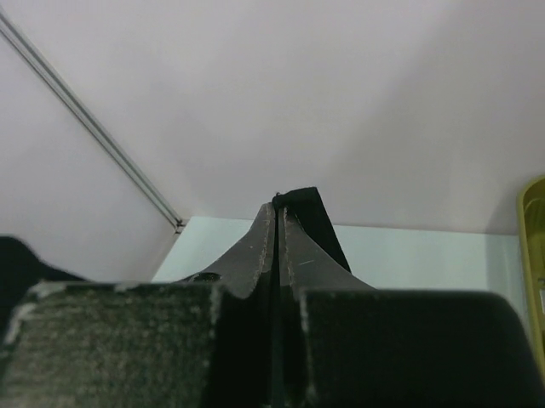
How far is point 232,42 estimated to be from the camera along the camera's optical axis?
1.829 feet

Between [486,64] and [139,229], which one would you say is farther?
[139,229]

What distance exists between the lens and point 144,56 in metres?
0.64

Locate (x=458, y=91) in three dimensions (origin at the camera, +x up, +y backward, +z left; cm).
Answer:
(17.1, -49.0, -27.1)

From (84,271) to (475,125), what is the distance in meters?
0.99

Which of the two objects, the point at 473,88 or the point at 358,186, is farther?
the point at 358,186

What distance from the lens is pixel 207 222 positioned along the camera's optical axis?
39.69 inches

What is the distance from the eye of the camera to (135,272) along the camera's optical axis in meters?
1.08

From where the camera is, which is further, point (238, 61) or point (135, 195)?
point (135, 195)

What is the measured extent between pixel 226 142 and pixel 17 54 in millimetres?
520

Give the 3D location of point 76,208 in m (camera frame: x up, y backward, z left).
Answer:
(-0.006, -0.892, 0.541)

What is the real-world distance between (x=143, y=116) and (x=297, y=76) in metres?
0.40

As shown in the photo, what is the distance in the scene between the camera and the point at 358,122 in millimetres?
586

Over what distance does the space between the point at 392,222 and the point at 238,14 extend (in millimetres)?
510

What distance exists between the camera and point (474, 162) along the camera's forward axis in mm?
564

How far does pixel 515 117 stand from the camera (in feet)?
1.61

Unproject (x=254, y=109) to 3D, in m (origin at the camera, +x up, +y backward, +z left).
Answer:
(0.187, -0.642, 0.043)

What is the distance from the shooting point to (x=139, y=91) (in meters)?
0.71

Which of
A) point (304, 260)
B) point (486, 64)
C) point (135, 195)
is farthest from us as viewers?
point (135, 195)

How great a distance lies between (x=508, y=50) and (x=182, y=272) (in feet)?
2.79

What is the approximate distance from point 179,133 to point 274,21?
360 mm

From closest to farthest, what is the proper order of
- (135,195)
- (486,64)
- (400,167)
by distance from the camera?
(486,64), (400,167), (135,195)

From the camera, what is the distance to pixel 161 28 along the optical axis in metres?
0.58
